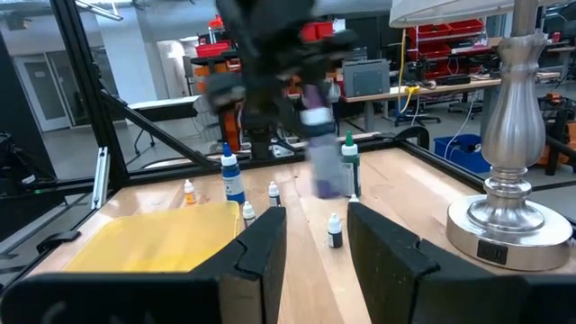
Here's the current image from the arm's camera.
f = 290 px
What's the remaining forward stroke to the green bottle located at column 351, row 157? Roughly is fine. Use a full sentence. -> Moving straight along its axis, the tool tip reaches the level of the green bottle located at column 351, row 157 after 38 cm.
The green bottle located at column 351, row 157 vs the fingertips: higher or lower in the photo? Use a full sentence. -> In the photo, the green bottle located at column 351, row 157 appears higher than the fingertips.
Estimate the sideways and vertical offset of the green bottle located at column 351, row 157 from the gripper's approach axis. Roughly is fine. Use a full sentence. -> In the gripper's frame, pointing the fingers straight at the green bottle located at column 351, row 157 calls for a shift of 10 cm to the right and 11 cm down.
